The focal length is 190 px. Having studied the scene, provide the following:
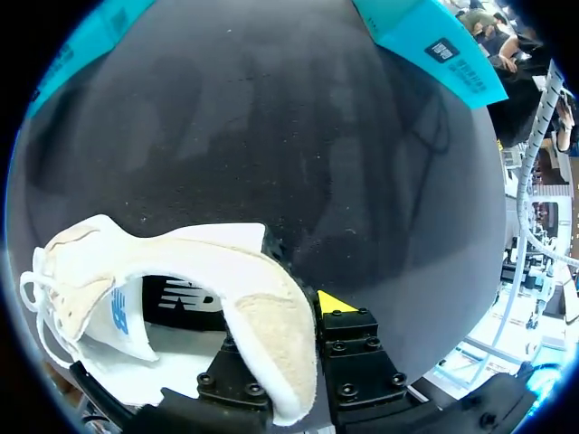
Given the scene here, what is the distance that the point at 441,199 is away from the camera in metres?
0.222

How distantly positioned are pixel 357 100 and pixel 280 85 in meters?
0.086

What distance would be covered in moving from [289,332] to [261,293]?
0.060 ft

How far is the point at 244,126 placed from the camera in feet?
0.466

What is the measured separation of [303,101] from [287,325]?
180mm

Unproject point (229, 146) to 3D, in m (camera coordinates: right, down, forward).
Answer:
(-0.060, -0.062, 0.140)

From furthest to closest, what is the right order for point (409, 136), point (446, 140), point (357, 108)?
1. point (446, 140)
2. point (409, 136)
3. point (357, 108)

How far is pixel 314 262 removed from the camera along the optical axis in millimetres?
166

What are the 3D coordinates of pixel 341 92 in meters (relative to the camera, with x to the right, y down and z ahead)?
(0.042, -0.140, 0.168)

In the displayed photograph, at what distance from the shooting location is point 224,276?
0.068 m

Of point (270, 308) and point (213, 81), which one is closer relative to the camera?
point (270, 308)

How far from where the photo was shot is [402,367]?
22.8 centimetres

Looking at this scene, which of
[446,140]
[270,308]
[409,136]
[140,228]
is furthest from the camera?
[446,140]

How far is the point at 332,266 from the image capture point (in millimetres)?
172

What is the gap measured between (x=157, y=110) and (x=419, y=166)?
301 millimetres

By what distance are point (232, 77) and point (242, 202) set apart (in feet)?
0.410

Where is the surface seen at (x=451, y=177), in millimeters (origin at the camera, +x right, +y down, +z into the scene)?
(243, -73, 233)

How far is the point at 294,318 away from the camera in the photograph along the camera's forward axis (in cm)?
6.8

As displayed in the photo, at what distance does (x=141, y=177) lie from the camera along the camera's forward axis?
11.7cm

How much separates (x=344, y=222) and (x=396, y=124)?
0.145 meters

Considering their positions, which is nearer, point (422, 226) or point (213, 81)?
point (213, 81)

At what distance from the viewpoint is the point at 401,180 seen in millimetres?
194

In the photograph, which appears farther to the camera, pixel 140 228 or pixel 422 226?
pixel 422 226
